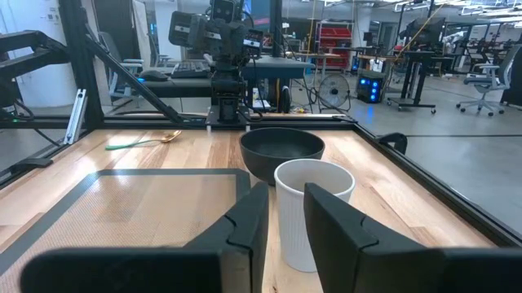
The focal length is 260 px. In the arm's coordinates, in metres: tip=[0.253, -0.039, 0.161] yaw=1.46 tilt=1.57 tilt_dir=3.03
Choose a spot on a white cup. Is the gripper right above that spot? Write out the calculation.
White cup: at (293, 218)
Spot straight below the gripper: below the image
Gap right in the image ≈ 0.027 m
Gap up in the image ≈ 0.128 m
Image right, in the arm's axes = (cos(yaw), sin(yaw)) = (cos(1.46), sin(1.46)) = (0.111, 0.994)
Image up, in the arm's axes = (-sin(yaw), cos(yaw)) = (-0.994, 0.111)
Move = gap right * image right + gap up * image up = 0.027 * (0.111, 0.994) + 0.128 * (-0.994, 0.111) = (-0.124, 0.041) m
New position = tip + move = (0.253, -0.039) + (-0.124, 0.041) = (0.129, 0.002) m
Length of the move = sqrt((-0.124)^2 + 0.041^2) = 0.131 m
Lined up (within 0.02 m)? 0.131 >= 0.02, so no
